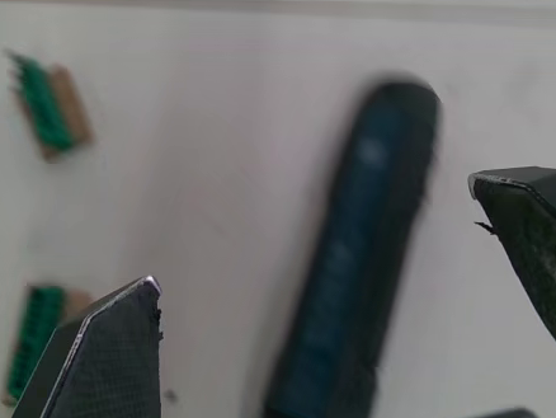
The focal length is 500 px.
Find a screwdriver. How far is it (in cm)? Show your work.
Location: (358, 276)
Opposite edges: (309, 267), (396, 290)
Size in pixels = √((396 - 309)² + (290 - 267)²) = 90 px
Actual size ≈ 3.3 cm
Distance = focal length · actual size / size in pixels = 500 · 3.3 / 90 = 18.3 cm
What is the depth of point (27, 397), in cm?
6.9
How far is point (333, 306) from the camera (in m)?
0.173
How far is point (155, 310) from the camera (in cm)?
10.4
